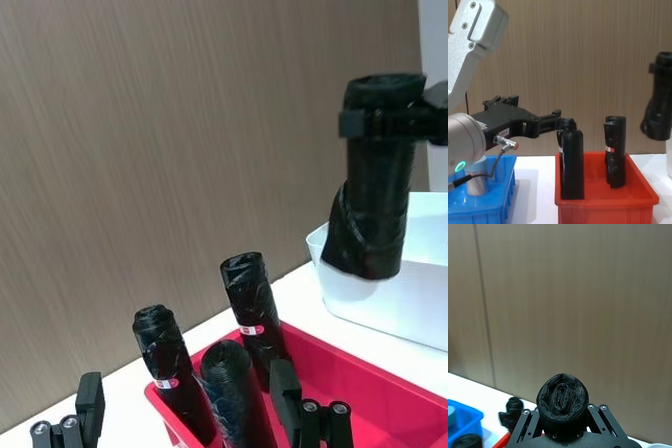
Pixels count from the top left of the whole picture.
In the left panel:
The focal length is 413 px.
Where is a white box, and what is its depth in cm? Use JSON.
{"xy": [398, 298], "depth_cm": 46.4}
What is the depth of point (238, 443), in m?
0.297
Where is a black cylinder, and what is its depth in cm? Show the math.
Pixel: (231, 409)
Endpoints: (214, 416), (263, 400)
Span in the image = sqrt((263 - 214)^2 + (416 - 400)^2) = 52 px
Physical span ≈ 3.8 cm
Distance from the camera = focal length * physical span / span in the image = 413 * 3.8 / 52 = 30.2 cm
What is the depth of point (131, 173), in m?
0.567
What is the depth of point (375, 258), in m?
0.329
